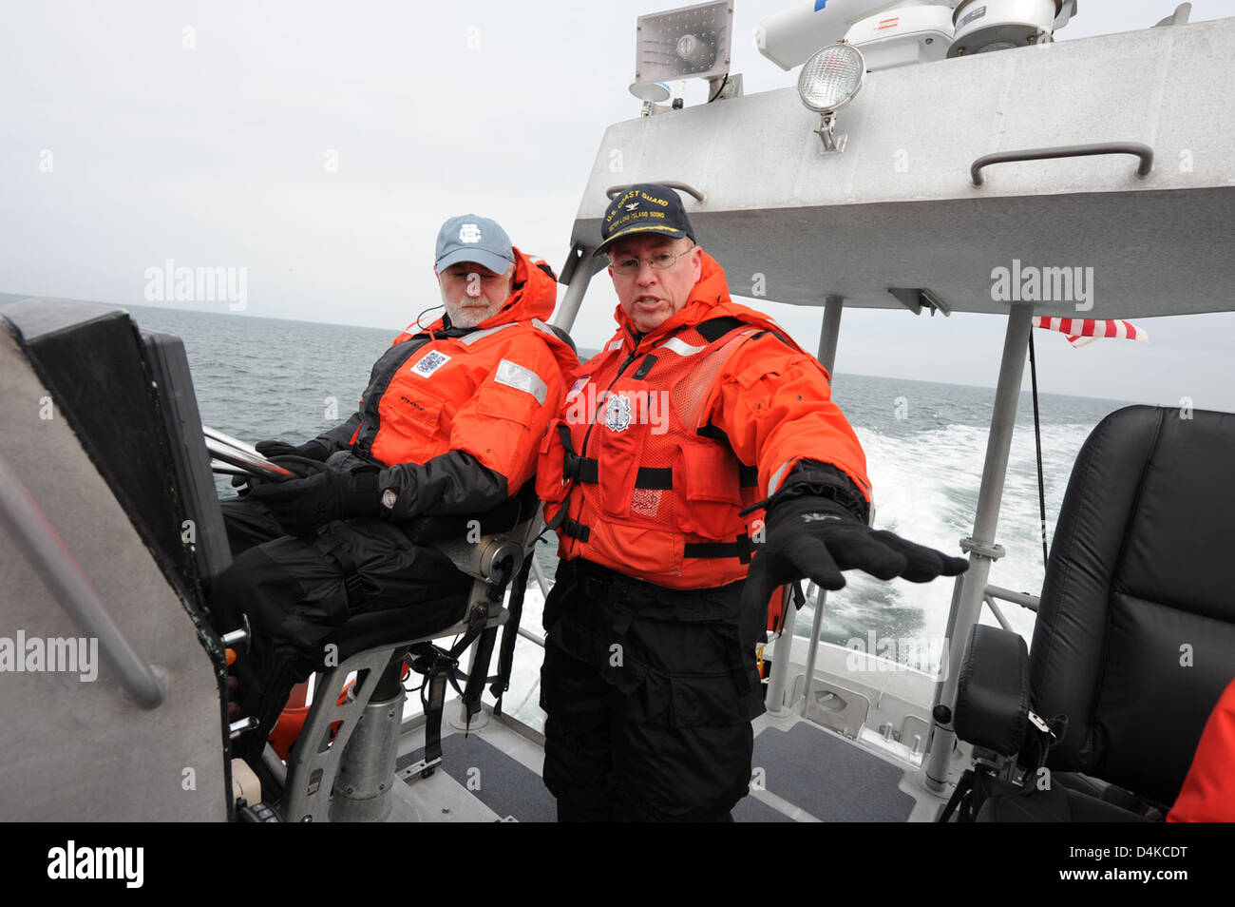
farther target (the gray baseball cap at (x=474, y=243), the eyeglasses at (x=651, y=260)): gray baseball cap
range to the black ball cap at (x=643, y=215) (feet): 4.8
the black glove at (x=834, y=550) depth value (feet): 3.0
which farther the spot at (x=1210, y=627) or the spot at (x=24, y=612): spot at (x=1210, y=627)
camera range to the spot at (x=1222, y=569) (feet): 4.4
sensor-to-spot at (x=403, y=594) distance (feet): 4.8
